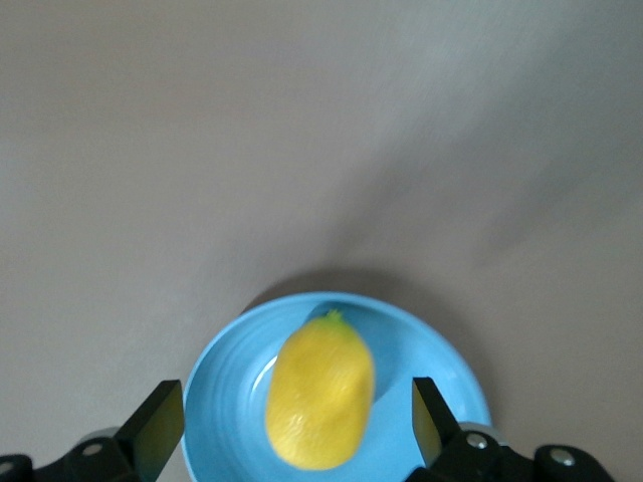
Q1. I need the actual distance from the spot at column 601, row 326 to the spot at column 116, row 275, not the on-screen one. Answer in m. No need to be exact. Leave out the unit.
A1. 0.32

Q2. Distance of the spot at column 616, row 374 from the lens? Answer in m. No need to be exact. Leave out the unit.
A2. 0.24

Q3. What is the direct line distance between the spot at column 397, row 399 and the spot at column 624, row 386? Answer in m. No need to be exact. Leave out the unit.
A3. 0.14

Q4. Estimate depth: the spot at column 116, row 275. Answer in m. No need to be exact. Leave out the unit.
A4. 0.27

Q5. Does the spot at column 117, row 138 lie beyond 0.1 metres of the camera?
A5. Yep.

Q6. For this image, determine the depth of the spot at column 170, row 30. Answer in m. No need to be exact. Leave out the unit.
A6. 0.24

